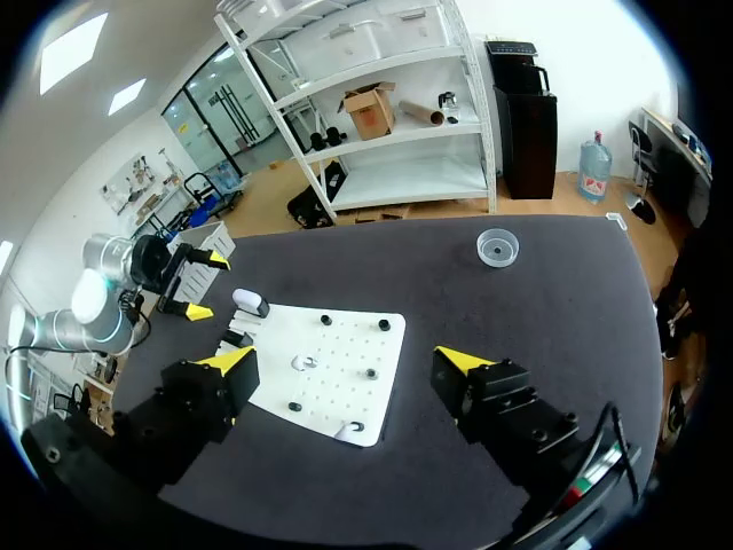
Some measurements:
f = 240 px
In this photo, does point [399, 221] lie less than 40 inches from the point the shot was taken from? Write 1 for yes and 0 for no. 1
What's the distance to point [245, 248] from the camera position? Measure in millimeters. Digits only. 565
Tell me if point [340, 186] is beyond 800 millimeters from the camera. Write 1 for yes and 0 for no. 1
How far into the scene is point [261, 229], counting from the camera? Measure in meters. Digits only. 2.263
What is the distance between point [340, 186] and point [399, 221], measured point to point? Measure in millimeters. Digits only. 1596
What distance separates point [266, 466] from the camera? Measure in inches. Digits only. 8.2
